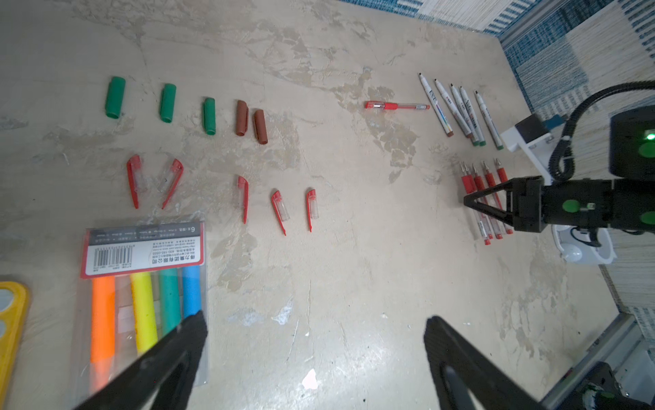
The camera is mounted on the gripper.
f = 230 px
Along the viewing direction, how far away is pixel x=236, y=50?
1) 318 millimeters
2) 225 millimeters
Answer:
1
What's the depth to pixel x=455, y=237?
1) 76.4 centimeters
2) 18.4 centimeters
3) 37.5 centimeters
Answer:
3
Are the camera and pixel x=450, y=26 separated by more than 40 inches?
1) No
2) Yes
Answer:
1
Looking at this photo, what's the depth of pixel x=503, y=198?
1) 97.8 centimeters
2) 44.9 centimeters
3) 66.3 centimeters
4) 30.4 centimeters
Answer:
2
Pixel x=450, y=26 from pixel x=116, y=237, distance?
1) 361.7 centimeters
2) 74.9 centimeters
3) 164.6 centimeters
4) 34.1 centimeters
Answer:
2
